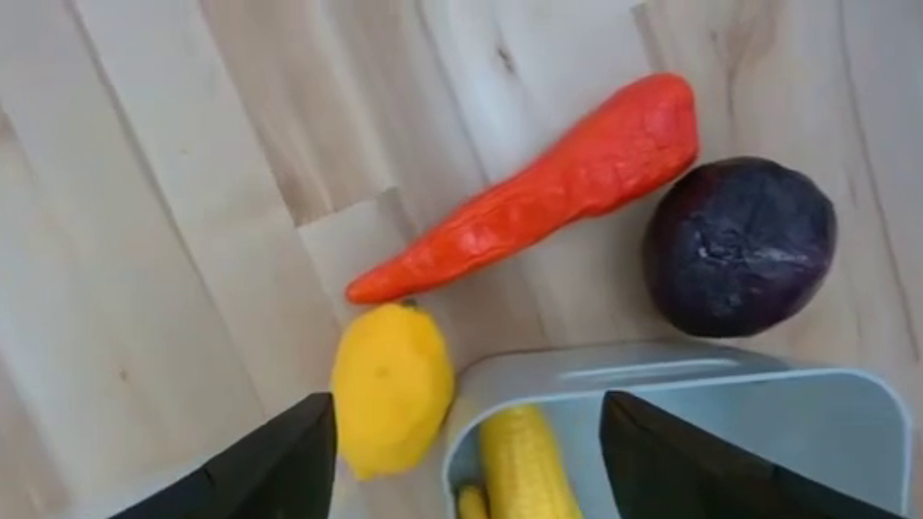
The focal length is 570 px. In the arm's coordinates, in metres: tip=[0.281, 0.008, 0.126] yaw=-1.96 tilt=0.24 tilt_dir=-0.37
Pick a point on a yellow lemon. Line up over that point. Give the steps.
Yellow lemon: pixel (394, 385)
Spot straight below the gripper: (444, 338)
Error right in the image: about -0.018 m
Error up in the image: about -0.015 m
Image right, in the arm's axes = (cos(yaw), sin(yaw)) = (cos(-1.96), sin(-1.96)) = (-0.379, -0.925)
Image up, in the arm's axes = (-sin(yaw), cos(yaw)) = (0.925, -0.379)
Move = error right * image right + error up * image up = -0.018 * (-0.379, -0.925) + (-0.015) * (0.925, -0.379) = (-0.007, 0.022) m
Goal = tip + move = (0.281, 0.008) + (-0.007, 0.022) = (0.274, 0.030) m
Distance to move = sqrt((-0.007)^2 + 0.022^2) = 0.023 m
Lined up before the move (within 0.02 m)? 0.023 >= 0.02, so no
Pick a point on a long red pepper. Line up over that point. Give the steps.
Long red pepper: pixel (532, 186)
Spot straight below the gripper: (444, 338)
Error right in the image: about 0.031 m
Error up in the image: about 0.055 m
Image right, in the arm's axes = (cos(yaw), sin(yaw)) = (cos(-1.96), sin(-1.96)) = (-0.379, -0.925)
Image up, in the arm's axes = (-sin(yaw), cos(yaw)) = (0.925, -0.379)
Move = error right * image right + error up * image up = 0.031 * (-0.379, -0.925) + 0.055 * (0.925, -0.379) = (0.039, -0.050) m
Goal = tip + move = (0.281, 0.008) + (0.039, -0.050) = (0.320, -0.042) m
Distance to move = sqrt(0.039^2 + (-0.050)^2) = 0.063 m
Lined up before the move (within 0.02 m)? 0.063 >= 0.02, so no
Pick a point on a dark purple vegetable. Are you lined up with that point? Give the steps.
Dark purple vegetable: pixel (737, 247)
Spot straight below the gripper: (444, 338)
Error right in the image: about 0.094 m
Error up in the image: about 0.034 m
Image right, in the arm's axes = (cos(yaw), sin(yaw)) = (cos(-1.96), sin(-1.96)) = (-0.379, -0.925)
Image up, in the arm's axes = (-sin(yaw), cos(yaw)) = (0.925, -0.379)
Move = error right * image right + error up * image up = 0.094 * (-0.379, -0.925) + 0.034 * (0.925, -0.379) = (-0.004, -0.100) m
Goal = tip + move = (0.281, 0.008) + (-0.004, -0.100) = (0.277, -0.092) m
Distance to move = sqrt((-0.004)^2 + (-0.100)^2) = 0.100 m
Lined up (within 0.02 m)? 0.100 >= 0.02, so no
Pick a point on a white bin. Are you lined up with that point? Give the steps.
White bin: pixel (835, 399)
Spot straight below the gripper: (444, 338)
Error right in the image: about 0.121 m
Error up in the image: about -0.013 m
Image right, in the arm's axes = (cos(yaw), sin(yaw)) = (cos(-1.96), sin(-1.96)) = (-0.379, -0.925)
Image up, in the arm's axes = (-sin(yaw), cos(yaw)) = (0.925, -0.379)
Move = error right * image right + error up * image up = 0.121 * (-0.379, -0.925) + (-0.013) * (0.925, -0.379) = (-0.058, -0.107) m
Goal = tip + move = (0.281, 0.008) + (-0.058, -0.107) = (0.223, -0.099) m
Distance to move = sqrt((-0.058)^2 + (-0.107)^2) = 0.122 m
Lined up (within 0.02 m)? 0.122 >= 0.02, so no
